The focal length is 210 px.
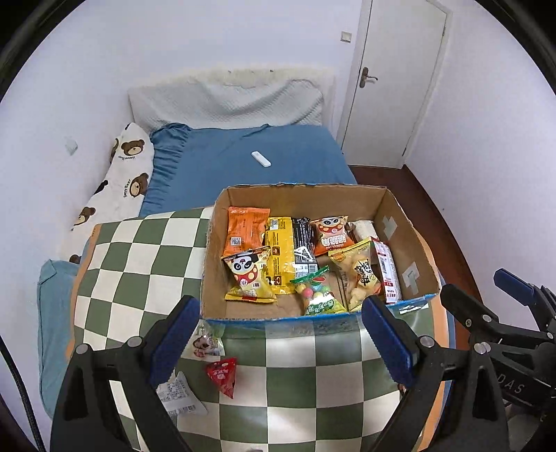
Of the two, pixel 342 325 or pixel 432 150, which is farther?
pixel 432 150

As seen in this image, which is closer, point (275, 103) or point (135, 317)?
point (135, 317)

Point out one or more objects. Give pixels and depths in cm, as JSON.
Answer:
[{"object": "red triangular packet", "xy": [222, 375], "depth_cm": 25.7}, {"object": "white remote", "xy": [260, 159], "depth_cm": 115.8}, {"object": "open cardboard box", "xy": [410, 250], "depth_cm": 32.2}, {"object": "white packet", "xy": [180, 396], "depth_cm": 24.6}, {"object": "bear-print pillow", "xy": [121, 180], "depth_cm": 90.7}, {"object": "green-and-white checkered cloth", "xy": [139, 264], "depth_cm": 36.9}]

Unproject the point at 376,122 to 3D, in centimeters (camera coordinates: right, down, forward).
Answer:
(86.6, -98.6, 155.4)

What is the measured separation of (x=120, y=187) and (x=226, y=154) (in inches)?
25.43

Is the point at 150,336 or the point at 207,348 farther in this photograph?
the point at 207,348

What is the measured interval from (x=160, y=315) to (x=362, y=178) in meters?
1.896

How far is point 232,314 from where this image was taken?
0.323m

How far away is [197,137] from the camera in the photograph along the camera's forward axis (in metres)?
1.259

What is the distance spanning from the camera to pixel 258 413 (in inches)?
9.70

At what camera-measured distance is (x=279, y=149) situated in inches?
48.30

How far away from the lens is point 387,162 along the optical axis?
1954mm

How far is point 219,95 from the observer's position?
1.191 meters

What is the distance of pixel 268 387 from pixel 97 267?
1.445ft

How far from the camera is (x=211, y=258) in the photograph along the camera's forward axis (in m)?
0.296

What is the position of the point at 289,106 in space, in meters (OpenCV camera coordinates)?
(0.081, -0.904, 1.328)

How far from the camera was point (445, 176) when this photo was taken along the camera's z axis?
1.428 meters

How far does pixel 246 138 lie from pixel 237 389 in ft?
4.421
